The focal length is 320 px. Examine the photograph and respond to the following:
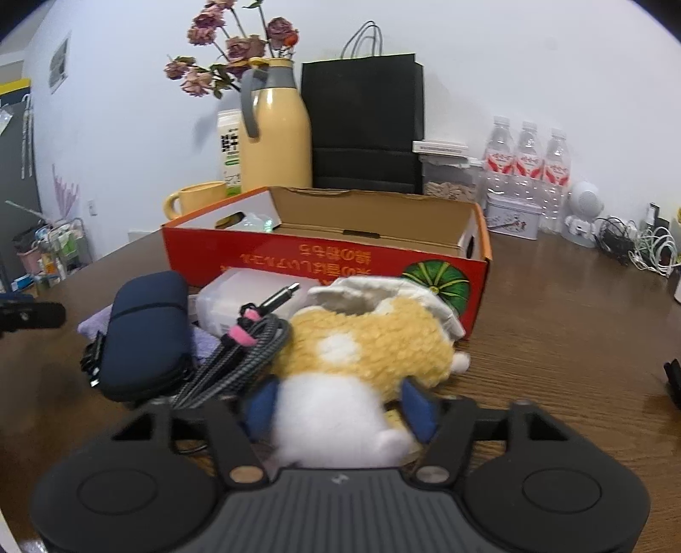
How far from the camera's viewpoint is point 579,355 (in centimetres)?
21.8

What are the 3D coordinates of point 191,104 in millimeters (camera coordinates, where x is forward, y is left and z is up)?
(763, 474, 641)

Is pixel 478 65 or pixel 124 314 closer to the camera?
pixel 124 314

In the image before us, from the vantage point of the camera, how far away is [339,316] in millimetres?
148

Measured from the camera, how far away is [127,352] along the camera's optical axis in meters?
0.170

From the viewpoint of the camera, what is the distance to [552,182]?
19.19 inches

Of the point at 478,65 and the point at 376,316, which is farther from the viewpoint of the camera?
the point at 478,65

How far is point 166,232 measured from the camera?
301 mm

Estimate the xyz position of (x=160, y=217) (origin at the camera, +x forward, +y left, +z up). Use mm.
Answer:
(1035, 692, 344)

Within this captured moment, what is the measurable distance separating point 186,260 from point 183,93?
85.2 centimetres

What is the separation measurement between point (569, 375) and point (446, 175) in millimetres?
432

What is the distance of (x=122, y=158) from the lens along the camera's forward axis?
977 millimetres

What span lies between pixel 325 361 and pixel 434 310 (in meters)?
0.067

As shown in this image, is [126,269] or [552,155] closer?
[126,269]

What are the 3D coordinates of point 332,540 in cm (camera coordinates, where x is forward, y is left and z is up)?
(4.0, 0.1, -3.6)

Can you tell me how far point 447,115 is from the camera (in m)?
0.560

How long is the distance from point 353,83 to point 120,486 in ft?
2.190

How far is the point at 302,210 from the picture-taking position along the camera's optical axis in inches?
18.91

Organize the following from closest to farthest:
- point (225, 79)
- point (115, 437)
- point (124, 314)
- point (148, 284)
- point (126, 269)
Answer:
point (115, 437) < point (124, 314) < point (148, 284) < point (126, 269) < point (225, 79)

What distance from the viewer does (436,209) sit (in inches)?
16.03

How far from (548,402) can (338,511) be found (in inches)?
7.81

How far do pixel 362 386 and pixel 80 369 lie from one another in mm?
250

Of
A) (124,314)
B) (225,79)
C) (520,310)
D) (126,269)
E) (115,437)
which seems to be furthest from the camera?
(225,79)
